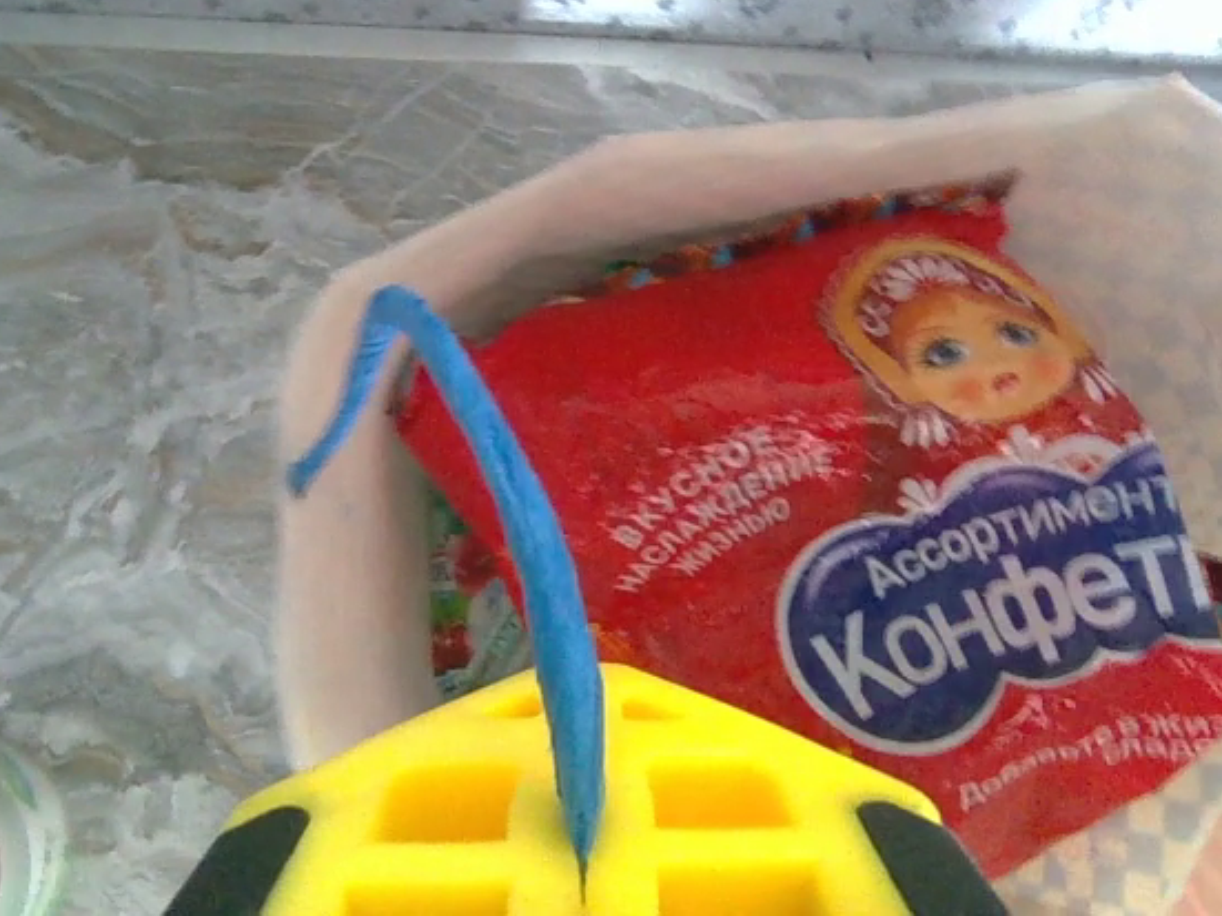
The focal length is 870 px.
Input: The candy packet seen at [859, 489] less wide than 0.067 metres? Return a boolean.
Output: False
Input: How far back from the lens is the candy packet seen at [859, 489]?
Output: 23.1 centimetres
